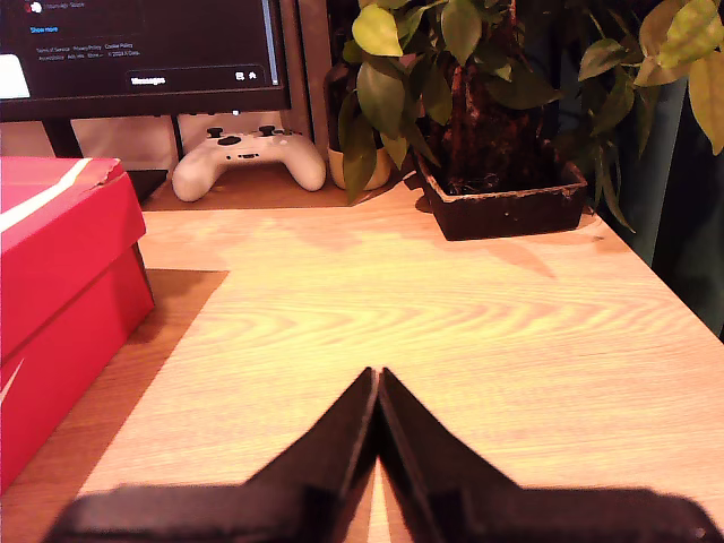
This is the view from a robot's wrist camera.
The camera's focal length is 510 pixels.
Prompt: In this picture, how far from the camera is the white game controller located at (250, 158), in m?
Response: 0.554 m

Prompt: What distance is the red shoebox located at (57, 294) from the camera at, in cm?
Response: 27.9 cm

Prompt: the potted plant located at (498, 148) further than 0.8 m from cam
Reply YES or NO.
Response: NO

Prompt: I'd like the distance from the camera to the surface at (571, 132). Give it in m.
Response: 0.472 m

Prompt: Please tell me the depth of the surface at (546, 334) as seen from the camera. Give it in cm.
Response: 33.7 cm

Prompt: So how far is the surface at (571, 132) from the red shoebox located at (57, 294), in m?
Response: 0.426 m

